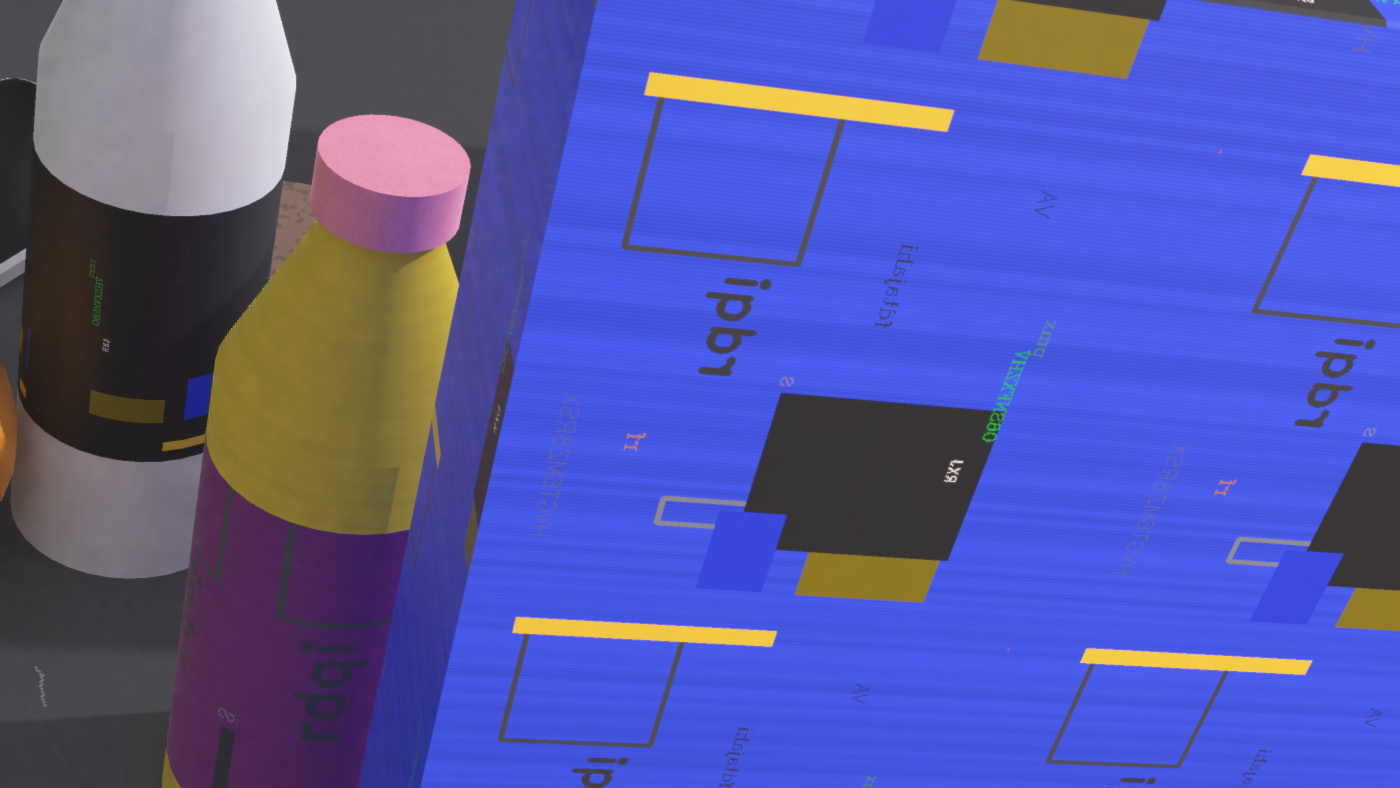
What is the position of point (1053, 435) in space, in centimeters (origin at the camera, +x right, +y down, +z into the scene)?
(5.6, 0.7, 35.0)

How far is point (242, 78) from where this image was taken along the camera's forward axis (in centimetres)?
50.9

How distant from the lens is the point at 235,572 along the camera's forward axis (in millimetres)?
465

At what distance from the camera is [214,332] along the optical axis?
0.545 meters

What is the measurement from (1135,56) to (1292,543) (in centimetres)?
10.6

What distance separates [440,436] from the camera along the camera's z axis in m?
0.386

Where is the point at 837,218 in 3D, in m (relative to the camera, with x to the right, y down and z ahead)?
(0.020, -0.025, 0.317)

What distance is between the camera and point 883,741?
0.388m

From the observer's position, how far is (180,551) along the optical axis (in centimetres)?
58.5

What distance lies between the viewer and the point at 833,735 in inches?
15.16

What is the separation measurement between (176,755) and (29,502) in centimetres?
10.4

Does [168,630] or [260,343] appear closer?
[260,343]

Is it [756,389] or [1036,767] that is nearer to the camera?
[756,389]

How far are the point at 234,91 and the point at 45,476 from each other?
0.411ft

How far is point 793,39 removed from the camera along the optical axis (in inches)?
11.73

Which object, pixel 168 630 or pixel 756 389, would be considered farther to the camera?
pixel 168 630

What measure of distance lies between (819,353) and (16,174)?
44.7 centimetres
